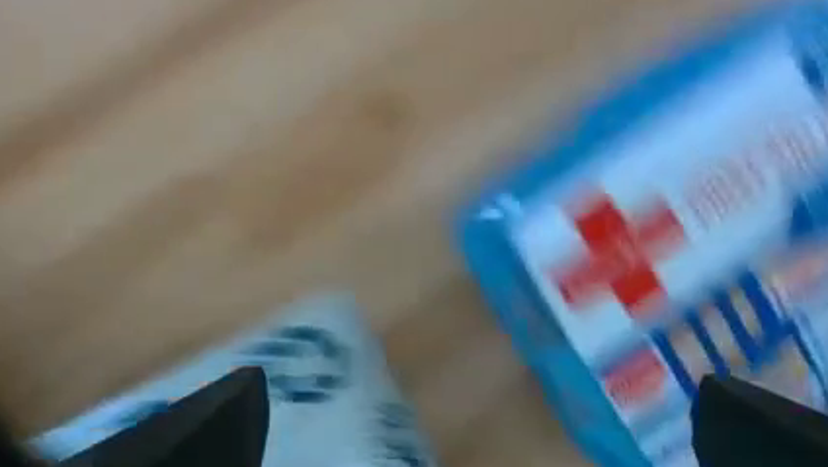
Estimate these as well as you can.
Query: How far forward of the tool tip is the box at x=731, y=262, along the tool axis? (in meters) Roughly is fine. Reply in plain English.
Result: For the fingertips to be even with the box at x=731, y=262, the arm must advance 0.10 meters.
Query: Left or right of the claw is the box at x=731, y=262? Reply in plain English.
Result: Aligning the TCP with the box at x=731, y=262 requires a shift to the right.
